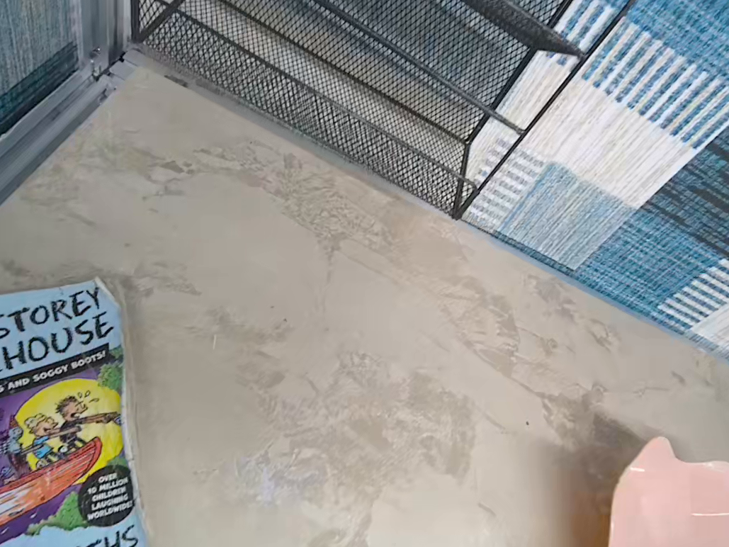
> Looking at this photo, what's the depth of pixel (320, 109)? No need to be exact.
Roughly 55 centimeters.
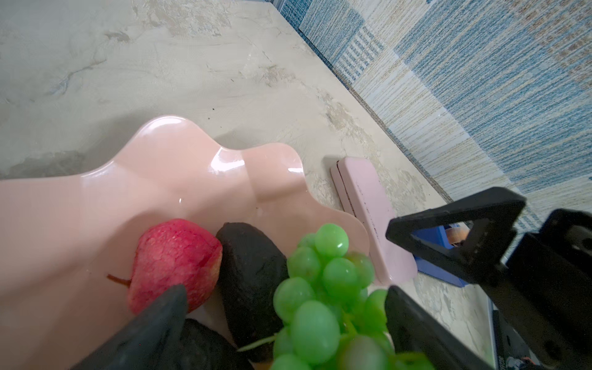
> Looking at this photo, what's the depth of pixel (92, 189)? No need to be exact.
Roughly 12 centimeters.
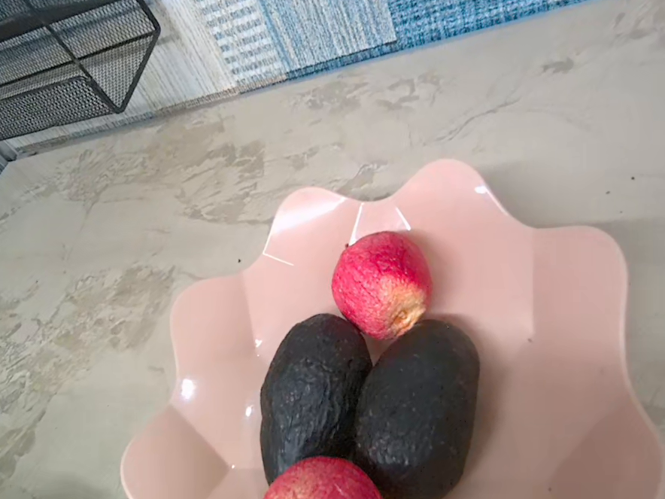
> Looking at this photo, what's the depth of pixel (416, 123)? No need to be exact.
Roughly 44 centimeters.
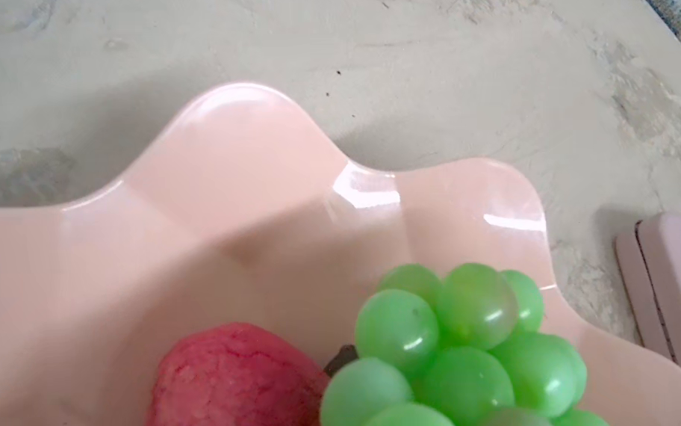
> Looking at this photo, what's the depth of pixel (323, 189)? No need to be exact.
Roughly 18 centimeters.
